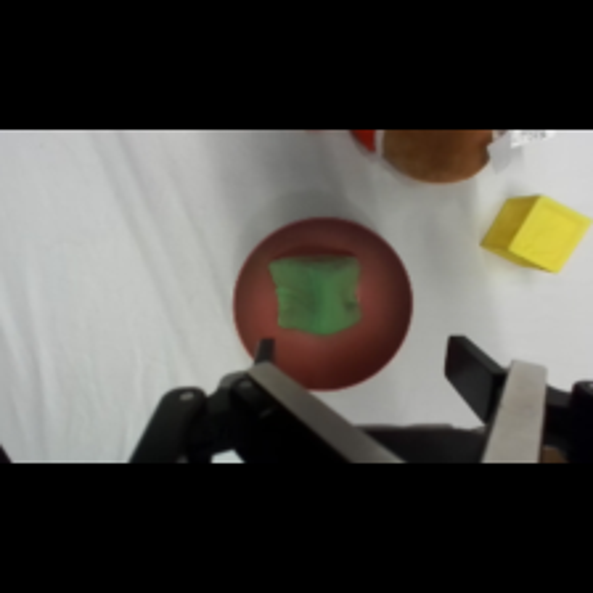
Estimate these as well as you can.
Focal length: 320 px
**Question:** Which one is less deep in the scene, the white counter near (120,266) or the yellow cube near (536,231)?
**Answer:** yellow cube

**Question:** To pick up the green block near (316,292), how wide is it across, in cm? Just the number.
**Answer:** 8.5

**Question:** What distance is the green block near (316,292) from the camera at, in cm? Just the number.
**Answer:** 33.7

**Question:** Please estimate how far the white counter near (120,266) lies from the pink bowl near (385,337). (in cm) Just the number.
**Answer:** 30.6

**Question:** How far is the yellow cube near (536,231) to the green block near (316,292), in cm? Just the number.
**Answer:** 21.2

